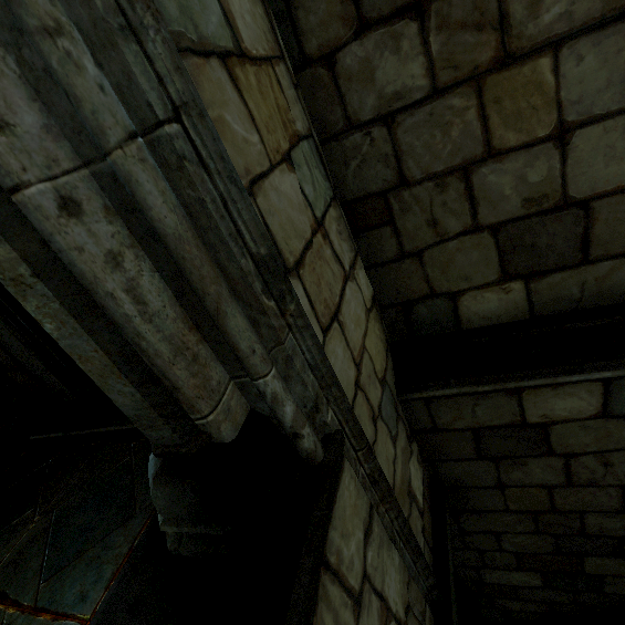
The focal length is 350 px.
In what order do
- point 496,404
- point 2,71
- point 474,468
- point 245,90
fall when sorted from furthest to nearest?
1. point 474,468
2. point 496,404
3. point 245,90
4. point 2,71

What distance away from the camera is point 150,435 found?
1.08 metres

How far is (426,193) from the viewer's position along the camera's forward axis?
1.99 meters

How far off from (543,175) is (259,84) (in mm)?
1467

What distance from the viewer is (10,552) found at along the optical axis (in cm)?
271

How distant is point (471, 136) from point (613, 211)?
85cm

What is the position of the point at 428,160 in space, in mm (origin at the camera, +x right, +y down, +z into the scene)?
(624, -812, 1898)

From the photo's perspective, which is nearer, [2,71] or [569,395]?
[2,71]

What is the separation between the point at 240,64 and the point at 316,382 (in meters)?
1.21

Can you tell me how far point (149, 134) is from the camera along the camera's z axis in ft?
2.83

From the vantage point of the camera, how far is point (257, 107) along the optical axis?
53.9 inches

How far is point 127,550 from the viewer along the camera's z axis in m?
2.28

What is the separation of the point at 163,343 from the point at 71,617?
2.24m

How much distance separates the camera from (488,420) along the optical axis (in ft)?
7.78

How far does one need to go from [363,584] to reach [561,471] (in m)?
1.97

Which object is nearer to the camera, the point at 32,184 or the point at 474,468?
the point at 32,184

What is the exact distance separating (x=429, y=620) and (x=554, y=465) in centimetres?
133

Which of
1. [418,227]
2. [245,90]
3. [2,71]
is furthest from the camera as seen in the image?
[418,227]

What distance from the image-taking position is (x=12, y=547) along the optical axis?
9.01ft

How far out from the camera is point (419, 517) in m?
2.35

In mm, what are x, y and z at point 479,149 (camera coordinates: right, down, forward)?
(860, -836, 1815)

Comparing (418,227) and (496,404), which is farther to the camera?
(496,404)

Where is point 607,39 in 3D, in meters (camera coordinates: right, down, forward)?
(1.25, -1.16, 1.49)
